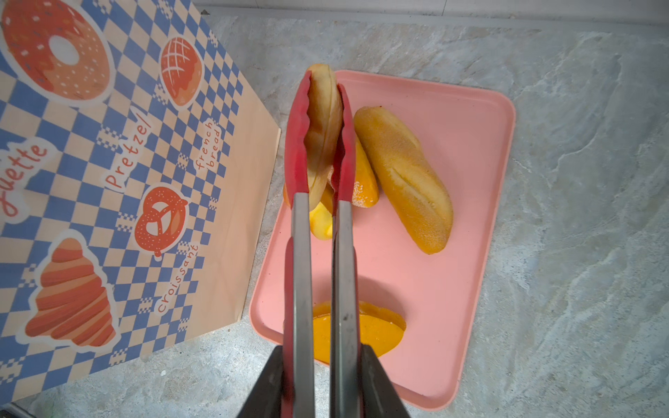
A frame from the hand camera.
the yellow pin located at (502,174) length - Not visible.
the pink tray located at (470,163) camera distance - 12 in.
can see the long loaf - Yes.
